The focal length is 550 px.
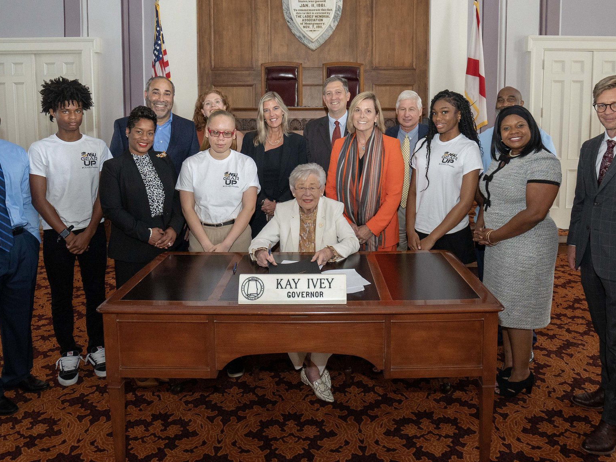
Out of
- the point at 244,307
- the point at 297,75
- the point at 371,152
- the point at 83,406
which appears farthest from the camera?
the point at 297,75

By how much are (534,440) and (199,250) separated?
6.20ft

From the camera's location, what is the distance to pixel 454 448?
2.29 m

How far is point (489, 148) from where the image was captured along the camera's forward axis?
3675 mm

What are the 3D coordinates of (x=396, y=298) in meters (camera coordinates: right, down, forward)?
(0.33, 0.25, 2.04)

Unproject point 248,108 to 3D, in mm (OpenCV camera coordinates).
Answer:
(-724, -1493, 6613)

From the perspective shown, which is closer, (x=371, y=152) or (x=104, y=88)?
(x=371, y=152)

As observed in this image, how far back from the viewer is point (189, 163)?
116 inches

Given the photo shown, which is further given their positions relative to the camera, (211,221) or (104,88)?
(104,88)

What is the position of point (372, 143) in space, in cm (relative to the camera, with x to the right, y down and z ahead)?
(37, -51, 318)

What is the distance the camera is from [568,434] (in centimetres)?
241

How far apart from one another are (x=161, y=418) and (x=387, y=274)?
1261 millimetres

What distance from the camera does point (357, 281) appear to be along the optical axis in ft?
7.28

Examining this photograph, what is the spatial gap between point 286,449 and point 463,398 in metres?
0.98

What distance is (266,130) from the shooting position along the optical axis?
341 centimetres

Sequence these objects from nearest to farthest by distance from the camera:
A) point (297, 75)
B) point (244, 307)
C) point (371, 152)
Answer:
1. point (244, 307)
2. point (371, 152)
3. point (297, 75)

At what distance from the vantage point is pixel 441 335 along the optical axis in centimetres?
198

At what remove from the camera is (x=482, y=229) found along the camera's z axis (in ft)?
9.01

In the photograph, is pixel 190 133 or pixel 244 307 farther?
pixel 190 133

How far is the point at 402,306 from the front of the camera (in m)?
1.95

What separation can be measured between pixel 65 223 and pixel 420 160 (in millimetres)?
1980

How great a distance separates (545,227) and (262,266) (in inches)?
52.6

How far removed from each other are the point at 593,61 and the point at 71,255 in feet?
22.2
